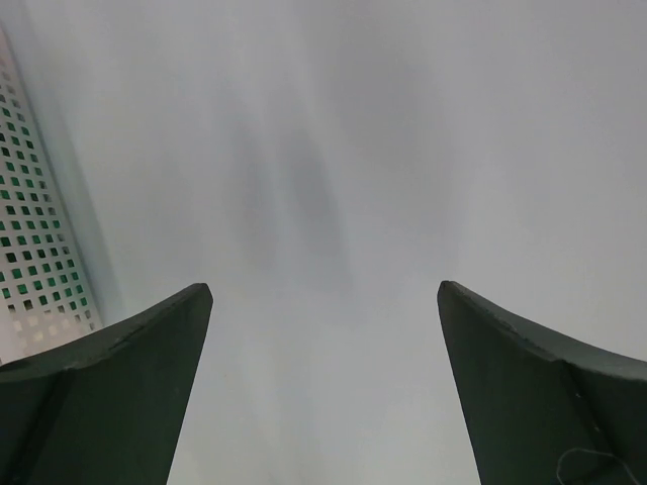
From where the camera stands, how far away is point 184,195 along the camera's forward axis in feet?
0.995

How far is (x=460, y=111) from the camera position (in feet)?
0.849

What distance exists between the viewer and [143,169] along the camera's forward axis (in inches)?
12.07

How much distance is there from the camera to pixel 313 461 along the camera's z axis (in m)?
0.314

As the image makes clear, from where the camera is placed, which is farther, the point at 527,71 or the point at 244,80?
the point at 244,80

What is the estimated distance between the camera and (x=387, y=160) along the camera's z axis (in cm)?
27.2

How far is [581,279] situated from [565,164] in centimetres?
7.6

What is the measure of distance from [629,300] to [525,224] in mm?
82

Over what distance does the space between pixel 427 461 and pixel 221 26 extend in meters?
0.354

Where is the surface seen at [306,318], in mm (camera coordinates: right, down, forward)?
(-15, 55, 299)

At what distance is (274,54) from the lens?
27.6cm

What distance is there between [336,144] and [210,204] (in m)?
0.105

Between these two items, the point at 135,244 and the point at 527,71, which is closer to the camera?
the point at 527,71

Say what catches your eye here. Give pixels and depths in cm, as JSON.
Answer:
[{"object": "basket wall", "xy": [30, 252], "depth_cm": 26.2}]

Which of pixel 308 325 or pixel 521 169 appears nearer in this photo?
pixel 521 169

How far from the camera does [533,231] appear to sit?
0.852 ft

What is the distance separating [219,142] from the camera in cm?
29.3

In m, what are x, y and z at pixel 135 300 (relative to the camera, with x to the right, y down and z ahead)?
(-0.157, 0.045, 0.324)
